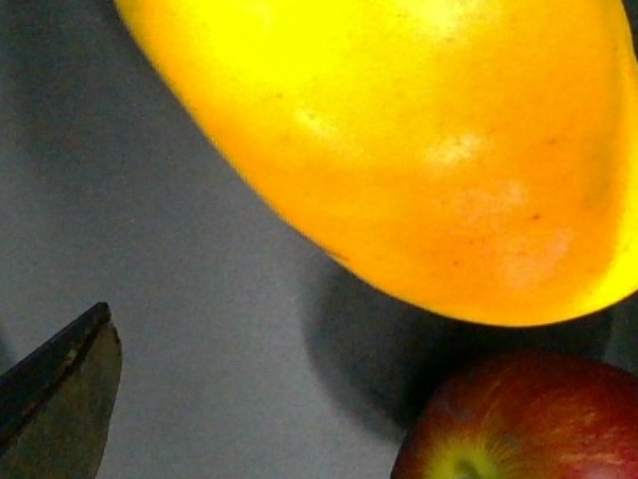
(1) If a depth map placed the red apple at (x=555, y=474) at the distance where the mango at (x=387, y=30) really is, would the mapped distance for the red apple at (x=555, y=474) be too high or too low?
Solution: too low
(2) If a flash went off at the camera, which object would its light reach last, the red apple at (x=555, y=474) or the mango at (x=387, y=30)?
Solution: the red apple
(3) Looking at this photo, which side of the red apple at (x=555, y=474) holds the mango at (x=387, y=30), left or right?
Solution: left
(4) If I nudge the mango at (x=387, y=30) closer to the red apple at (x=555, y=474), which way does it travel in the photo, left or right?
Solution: right
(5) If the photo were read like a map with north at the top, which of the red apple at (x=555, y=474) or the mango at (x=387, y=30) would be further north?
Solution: the mango
